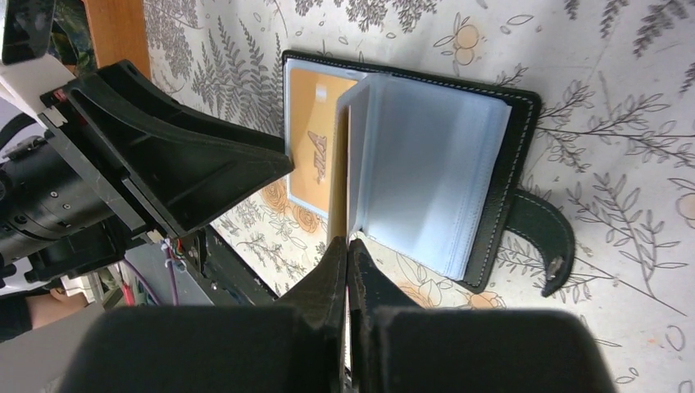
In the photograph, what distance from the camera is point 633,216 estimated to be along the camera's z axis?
13.4cm

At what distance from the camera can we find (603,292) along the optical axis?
0.490 ft

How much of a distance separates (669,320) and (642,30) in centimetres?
10.9

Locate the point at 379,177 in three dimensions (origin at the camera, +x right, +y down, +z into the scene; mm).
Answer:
(16, -13, 199)

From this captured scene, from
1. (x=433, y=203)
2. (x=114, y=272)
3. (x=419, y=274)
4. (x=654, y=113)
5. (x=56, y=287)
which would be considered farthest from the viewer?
(x=56, y=287)

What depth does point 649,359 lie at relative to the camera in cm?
14.6

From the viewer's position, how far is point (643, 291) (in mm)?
139

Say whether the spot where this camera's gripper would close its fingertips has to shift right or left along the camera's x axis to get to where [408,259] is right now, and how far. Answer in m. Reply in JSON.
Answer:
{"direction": "right", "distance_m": 0.036}

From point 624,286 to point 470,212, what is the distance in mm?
68

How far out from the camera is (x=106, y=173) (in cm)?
19.3

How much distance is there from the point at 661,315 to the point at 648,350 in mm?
18

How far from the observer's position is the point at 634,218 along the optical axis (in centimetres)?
13.4

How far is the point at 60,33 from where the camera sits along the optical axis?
1.135ft

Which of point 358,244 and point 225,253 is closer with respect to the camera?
point 358,244

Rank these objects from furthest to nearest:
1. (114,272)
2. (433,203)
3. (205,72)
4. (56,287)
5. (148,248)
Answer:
(56,287)
(114,272)
(148,248)
(205,72)
(433,203)

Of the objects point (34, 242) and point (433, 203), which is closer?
point (433, 203)

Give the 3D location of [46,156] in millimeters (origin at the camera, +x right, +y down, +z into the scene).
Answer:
(-173, -25, 199)

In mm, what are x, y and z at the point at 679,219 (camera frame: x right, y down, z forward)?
(117, 7, 125)

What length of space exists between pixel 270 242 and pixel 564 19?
27.1cm

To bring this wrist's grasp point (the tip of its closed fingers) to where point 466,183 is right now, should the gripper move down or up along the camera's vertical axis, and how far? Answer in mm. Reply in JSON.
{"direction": "up", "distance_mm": 26}

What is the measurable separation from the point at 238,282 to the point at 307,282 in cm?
34.0

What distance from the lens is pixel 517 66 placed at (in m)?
0.145

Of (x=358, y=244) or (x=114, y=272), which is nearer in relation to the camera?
(x=358, y=244)

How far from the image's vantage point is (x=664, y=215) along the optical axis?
0.419 ft

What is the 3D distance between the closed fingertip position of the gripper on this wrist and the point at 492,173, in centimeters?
7.3

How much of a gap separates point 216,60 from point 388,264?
21.7cm

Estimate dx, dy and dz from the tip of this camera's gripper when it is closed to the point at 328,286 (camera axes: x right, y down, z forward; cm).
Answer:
(-0.5, 0.3, -5.9)
